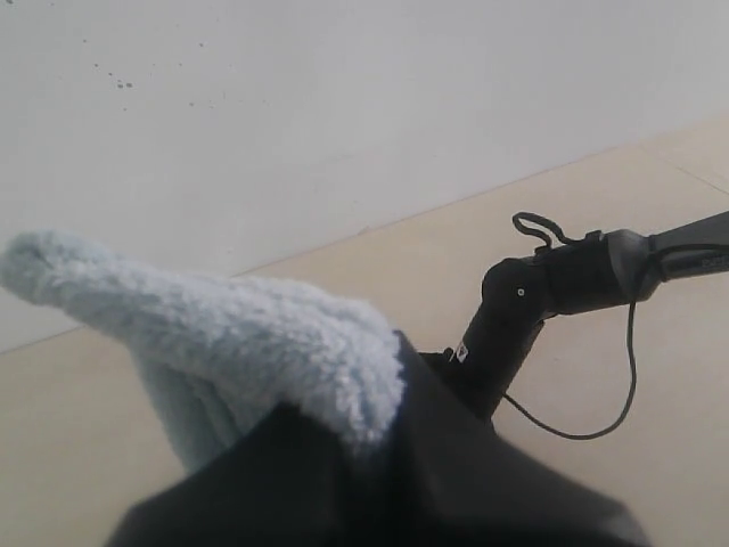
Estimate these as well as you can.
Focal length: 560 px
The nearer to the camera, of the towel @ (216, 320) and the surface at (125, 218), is the towel @ (216, 320).
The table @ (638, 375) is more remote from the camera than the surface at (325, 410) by 58.1 cm.
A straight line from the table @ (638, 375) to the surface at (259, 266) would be 53.6 cm long.
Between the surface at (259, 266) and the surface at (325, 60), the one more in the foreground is the surface at (325, 60).
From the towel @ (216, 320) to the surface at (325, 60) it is 66.5 cm.
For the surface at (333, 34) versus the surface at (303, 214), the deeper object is the surface at (303, 214).
